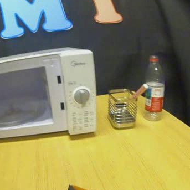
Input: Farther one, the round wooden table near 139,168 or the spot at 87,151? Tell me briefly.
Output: The spot at 87,151 is more distant.
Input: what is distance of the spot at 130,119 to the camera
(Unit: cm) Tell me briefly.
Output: I'd say 53.4 centimetres.
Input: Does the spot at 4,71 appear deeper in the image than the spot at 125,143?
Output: No.
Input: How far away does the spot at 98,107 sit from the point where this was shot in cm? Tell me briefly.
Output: Roughly 67.7 centimetres from the viewpoint.
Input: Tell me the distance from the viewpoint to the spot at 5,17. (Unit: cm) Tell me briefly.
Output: Depth: 71.1 centimetres.
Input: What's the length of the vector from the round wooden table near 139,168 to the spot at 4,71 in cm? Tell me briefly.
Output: roughly 38.1 centimetres
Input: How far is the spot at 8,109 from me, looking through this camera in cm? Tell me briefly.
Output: Depth: 48.2 centimetres.
